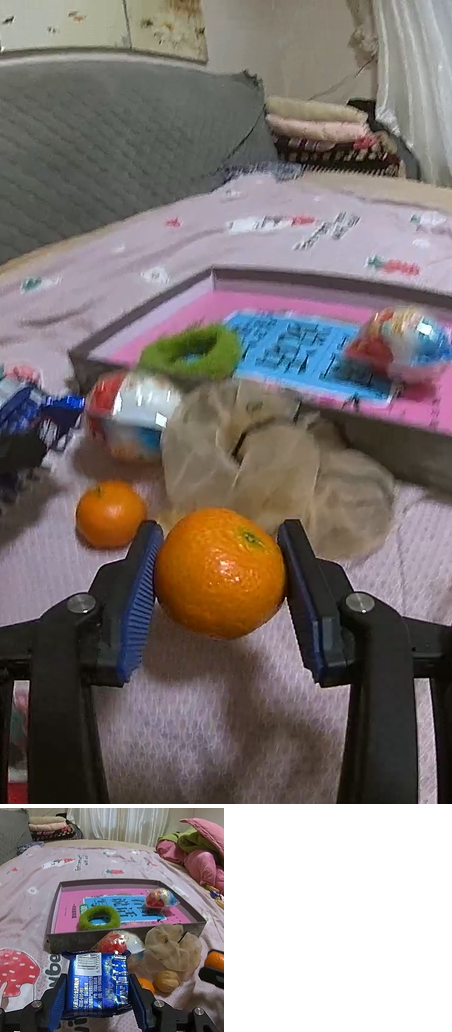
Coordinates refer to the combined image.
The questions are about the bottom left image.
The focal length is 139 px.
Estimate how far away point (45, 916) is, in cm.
27.2
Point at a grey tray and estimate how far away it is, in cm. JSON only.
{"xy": [71, 942], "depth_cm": 19.8}
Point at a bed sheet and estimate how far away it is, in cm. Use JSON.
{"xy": [11, 912], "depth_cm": 27.5}
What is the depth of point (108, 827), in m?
1.992
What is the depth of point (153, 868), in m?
0.560
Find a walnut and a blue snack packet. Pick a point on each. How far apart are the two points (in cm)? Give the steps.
Walnut: pixel (166, 980), depth ≈ 16.0 cm
Blue snack packet: pixel (99, 984), depth ≈ 10.3 cm
Difference across the image ≈ 9.0 cm
Depth difference = 16.0 − 10.3 = 5.7 cm
Distance = √(difference across the image² + depth difference²) = √(9.0² + 5.7²) = 10.7 cm
